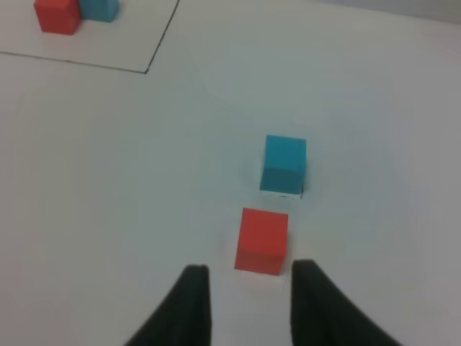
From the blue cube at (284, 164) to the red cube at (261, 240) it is 3.4 inches.
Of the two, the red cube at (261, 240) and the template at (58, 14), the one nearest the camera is the red cube.
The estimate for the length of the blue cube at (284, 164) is 2.2 inches.
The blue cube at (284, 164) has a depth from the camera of 15.8 inches.
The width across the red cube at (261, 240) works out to 1.5 inches.
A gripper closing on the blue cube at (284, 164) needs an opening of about 1.5 inches.
